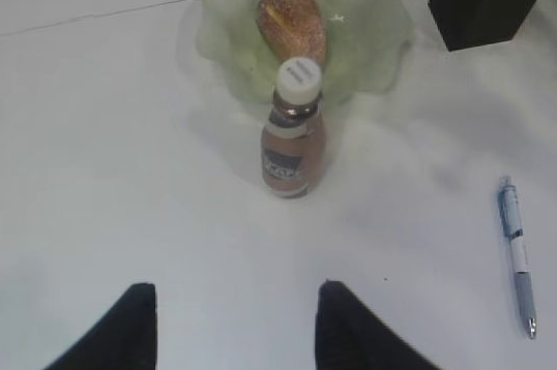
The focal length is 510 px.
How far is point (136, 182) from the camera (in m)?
0.522
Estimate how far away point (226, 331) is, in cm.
45.3
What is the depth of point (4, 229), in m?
0.511
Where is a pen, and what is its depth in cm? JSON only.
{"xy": [509, 209], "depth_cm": 47.1}
